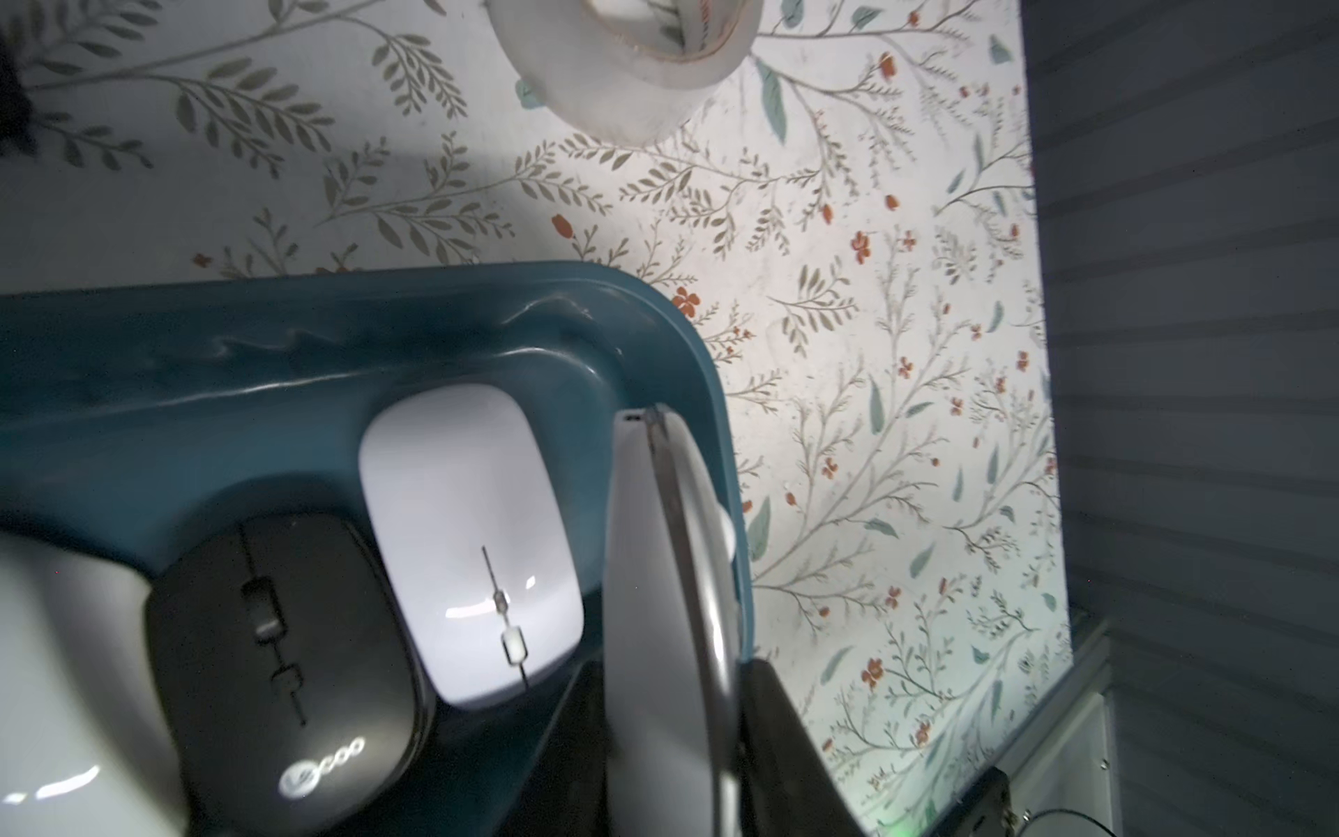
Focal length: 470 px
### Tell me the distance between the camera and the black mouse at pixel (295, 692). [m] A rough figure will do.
0.13 m

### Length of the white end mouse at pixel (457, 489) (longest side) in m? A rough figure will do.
0.11 m

